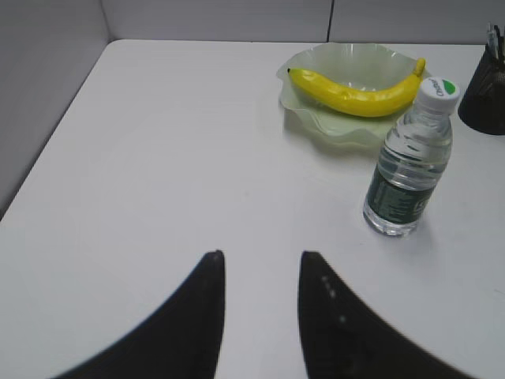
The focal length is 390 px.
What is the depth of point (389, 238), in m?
0.42
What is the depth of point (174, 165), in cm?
49.5
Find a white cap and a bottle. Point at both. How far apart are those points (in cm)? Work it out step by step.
White cap: pixel (437, 94), depth ≈ 30.8 cm
Bottle: pixel (414, 155), depth ≈ 34.2 cm
Gap across the image ≈ 4.7 cm
Depth gap = 34.2 - 30.8 = 3.4 cm
Total distance = sqrt(gap across the image^2 + depth gap^2) = sqrt(4.7^2 + 3.4^2) = 5.8 cm
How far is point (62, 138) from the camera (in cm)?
53.1
